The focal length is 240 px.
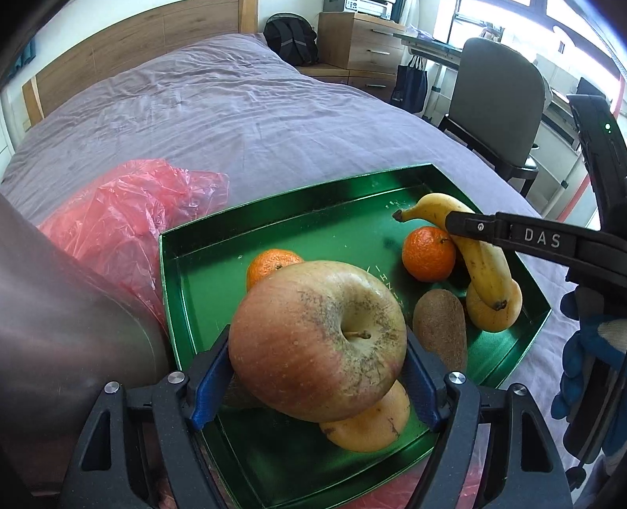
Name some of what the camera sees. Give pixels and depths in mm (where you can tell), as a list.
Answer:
- brown kiwi (442, 334): 133 mm
- brushed-metal cylinder (57, 314)
- green tray (203, 274): 181 mm
- crumpled red plastic bag (120, 223): 148 mm
- mandarin (429, 255): 168 mm
- big red-and-yellow apple (318, 340): 70 mm

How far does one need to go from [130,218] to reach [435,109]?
186.8cm

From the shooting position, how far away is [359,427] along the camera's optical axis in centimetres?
9.6

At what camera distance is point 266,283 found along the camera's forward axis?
0.277ft

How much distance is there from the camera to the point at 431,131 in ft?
1.327

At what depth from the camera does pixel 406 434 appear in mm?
118

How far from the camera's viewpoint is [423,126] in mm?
415

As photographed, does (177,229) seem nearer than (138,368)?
No

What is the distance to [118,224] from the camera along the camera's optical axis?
147mm

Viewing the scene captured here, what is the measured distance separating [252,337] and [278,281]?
0.069 feet

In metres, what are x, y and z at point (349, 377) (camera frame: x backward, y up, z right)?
(-0.068, -0.038, 0.011)

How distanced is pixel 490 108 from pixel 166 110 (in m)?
1.051

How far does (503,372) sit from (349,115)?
1.445 ft

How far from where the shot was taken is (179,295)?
16.4 cm

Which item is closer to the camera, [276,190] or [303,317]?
[303,317]

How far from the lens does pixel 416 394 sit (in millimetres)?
71

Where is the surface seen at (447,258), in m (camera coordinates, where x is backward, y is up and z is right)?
(-0.166, -0.002, 0.102)

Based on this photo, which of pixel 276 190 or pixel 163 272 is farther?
pixel 276 190
